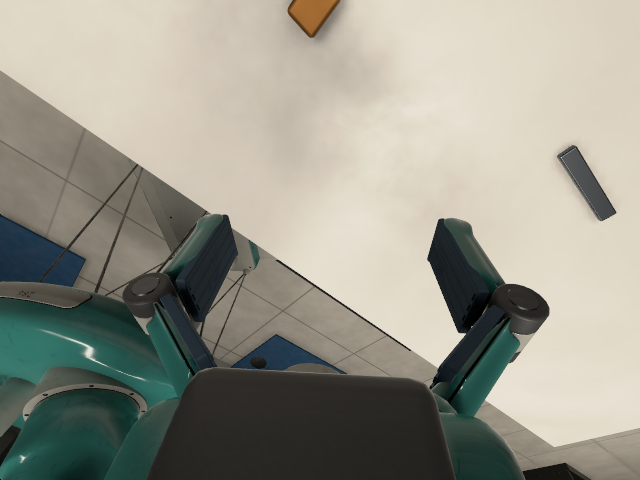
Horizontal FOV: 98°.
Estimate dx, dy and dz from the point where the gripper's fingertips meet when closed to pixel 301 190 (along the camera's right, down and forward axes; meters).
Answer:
(-0.029, -0.061, 0.215)

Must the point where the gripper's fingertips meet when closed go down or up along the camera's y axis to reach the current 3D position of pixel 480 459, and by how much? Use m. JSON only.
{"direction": "down", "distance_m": 0.037}

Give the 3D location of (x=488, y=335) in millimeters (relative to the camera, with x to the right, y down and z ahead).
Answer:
(47, 27, 78)

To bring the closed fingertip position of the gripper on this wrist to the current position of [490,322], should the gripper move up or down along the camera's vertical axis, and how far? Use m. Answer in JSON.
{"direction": "down", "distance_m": 0.026}

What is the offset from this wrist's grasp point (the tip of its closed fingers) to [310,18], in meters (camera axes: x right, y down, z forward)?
(-0.013, -0.187, 0.101)

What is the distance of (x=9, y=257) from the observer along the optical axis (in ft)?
4.886

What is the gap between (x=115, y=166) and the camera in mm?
1169

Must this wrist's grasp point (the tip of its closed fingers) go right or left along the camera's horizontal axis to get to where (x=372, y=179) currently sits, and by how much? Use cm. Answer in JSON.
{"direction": "right", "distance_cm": 5.8}

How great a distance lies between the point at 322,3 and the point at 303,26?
0.022m

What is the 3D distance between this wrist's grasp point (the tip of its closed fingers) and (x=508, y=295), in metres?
0.075

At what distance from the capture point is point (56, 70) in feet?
0.944

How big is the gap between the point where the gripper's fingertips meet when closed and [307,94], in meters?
0.213

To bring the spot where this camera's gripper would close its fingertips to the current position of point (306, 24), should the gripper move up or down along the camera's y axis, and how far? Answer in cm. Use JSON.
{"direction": "up", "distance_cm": 18.4}

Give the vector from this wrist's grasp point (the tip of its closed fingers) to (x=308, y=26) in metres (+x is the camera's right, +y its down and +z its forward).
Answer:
(-0.015, -0.183, 0.105)

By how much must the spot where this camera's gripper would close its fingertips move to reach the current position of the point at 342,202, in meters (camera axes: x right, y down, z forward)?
(0.024, -0.046, 0.222)

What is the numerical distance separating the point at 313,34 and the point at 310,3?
0.82 inches

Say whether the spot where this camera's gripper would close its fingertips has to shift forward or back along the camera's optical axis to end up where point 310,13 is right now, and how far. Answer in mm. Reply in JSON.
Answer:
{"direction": "forward", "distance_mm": 100}

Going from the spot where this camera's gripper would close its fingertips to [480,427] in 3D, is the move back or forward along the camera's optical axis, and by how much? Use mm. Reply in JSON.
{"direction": "back", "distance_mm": 87}

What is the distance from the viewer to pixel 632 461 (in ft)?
8.648

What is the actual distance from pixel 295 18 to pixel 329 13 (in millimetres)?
29
